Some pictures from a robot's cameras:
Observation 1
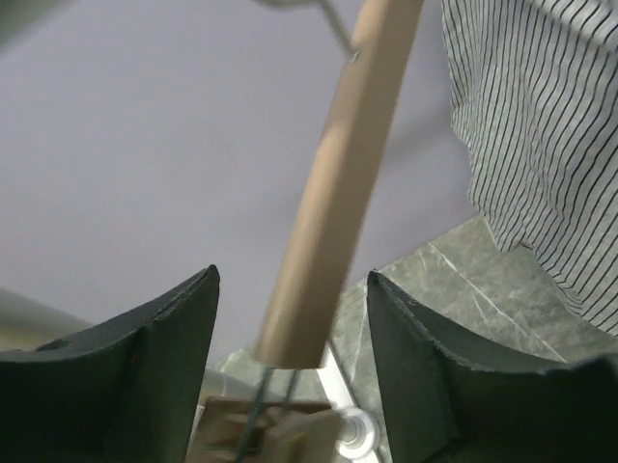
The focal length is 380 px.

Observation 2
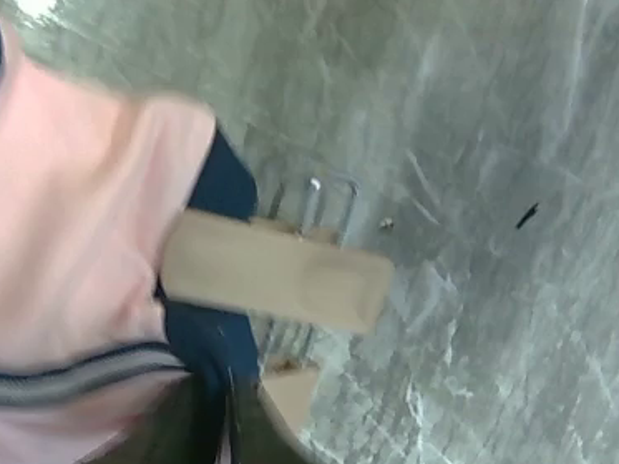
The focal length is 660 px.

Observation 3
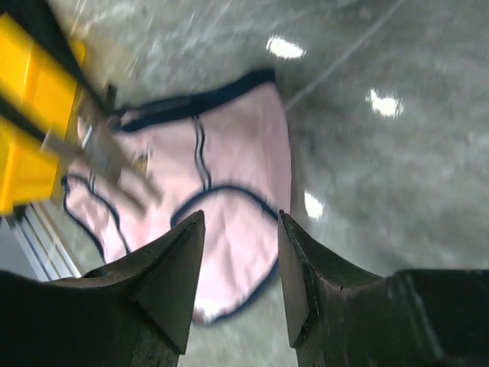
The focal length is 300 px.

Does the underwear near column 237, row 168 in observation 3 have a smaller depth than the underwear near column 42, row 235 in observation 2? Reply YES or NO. NO
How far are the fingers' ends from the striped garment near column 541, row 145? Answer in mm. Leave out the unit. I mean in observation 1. 210
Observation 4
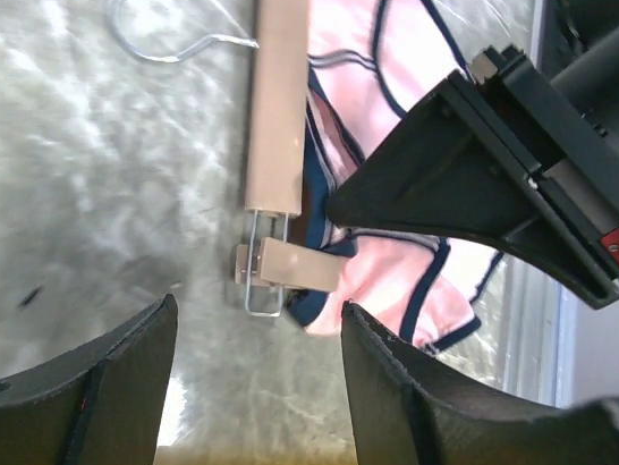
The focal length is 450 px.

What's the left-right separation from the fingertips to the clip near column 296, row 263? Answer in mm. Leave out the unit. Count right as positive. 15
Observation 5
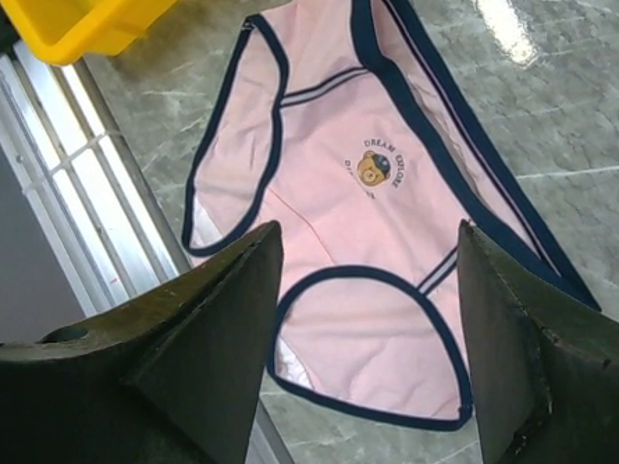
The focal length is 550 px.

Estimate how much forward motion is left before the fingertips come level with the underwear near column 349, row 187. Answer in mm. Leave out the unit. 142
